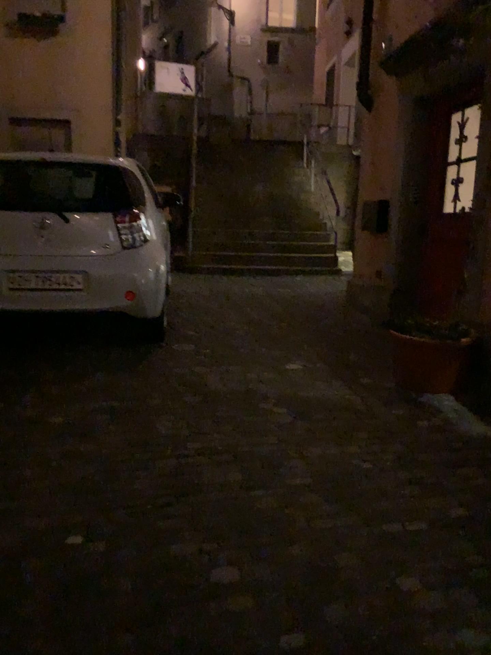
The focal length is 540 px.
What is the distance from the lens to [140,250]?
3916mm

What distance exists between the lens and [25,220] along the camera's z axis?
374cm

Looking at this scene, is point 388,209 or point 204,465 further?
point 388,209

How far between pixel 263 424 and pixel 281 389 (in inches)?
20.3

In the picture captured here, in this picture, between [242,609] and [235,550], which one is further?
[235,550]

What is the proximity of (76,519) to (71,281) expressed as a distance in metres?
2.13

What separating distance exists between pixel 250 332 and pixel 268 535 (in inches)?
102

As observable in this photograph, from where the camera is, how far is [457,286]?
3.86 meters

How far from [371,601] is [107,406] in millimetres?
1850

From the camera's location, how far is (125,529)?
2021 mm

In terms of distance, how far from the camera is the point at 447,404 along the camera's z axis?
319 cm

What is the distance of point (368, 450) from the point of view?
265 cm

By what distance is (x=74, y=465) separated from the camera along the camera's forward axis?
8.07ft

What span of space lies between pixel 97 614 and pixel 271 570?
0.57 m

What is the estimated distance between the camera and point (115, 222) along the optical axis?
153 inches

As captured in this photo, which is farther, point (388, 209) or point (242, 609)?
point (388, 209)

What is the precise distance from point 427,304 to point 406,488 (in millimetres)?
1729

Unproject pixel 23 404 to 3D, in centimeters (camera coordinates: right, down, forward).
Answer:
(-127, 48, 309)

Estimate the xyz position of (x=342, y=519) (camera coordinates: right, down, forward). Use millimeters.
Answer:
(384, 777, 2111)

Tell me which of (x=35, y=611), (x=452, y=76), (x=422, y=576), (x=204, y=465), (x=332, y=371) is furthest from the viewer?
(x=452, y=76)

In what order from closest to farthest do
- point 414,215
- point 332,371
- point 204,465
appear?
point 204,465, point 332,371, point 414,215

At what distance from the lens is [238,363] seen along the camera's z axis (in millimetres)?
3797

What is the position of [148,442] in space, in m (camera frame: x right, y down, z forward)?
(-0.48, 0.61, 2.69)
